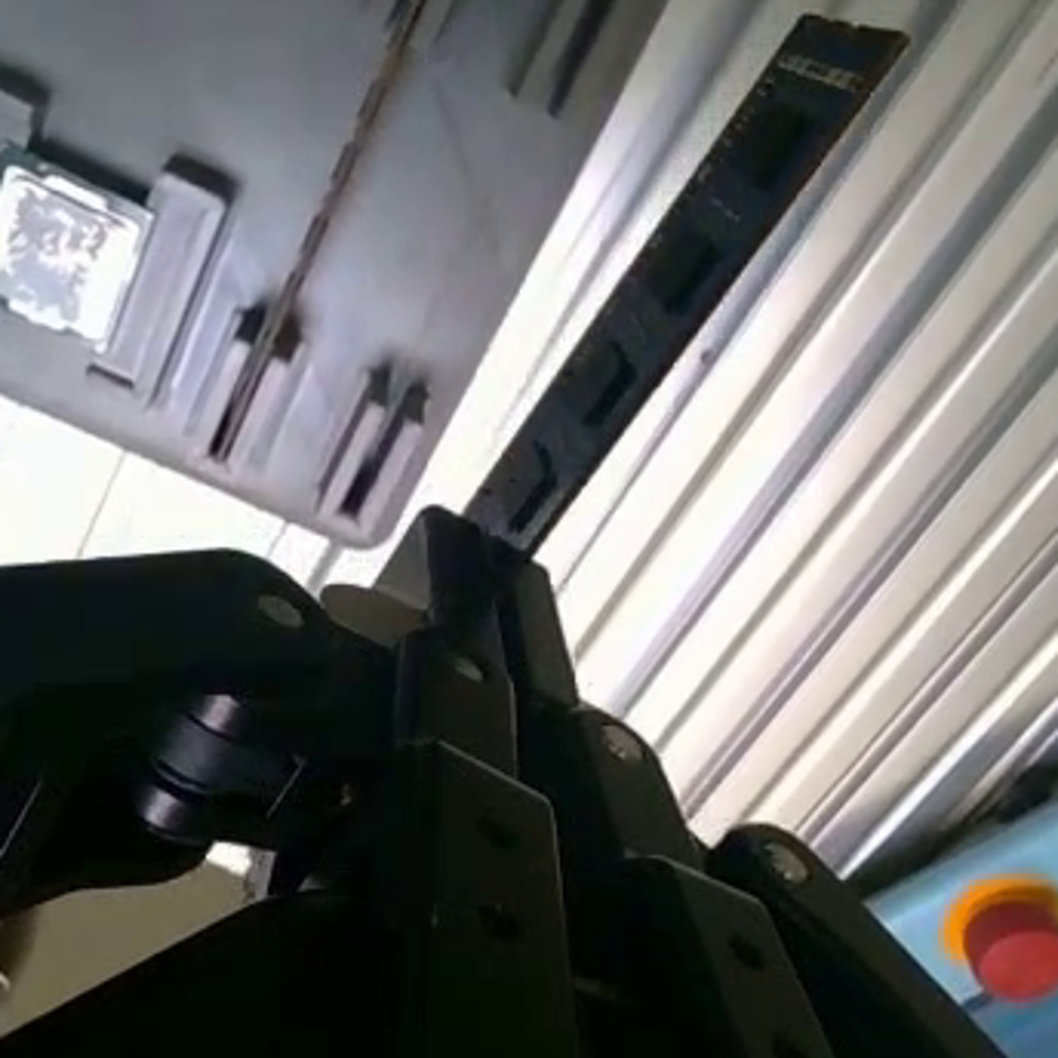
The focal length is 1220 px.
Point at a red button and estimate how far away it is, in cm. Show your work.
Position in the image: (1019, 948)
Edge pixels: (1021, 902), (1021, 1001)
Apparent size = 1001 - 902 = 99 px
True size ~ 3.0 cm
Depth = focal length * true size / apparent size = 1220 * 3.0 / 99 = 37.0 cm
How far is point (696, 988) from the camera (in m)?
0.08
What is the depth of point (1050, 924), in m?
0.35
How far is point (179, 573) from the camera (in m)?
0.11
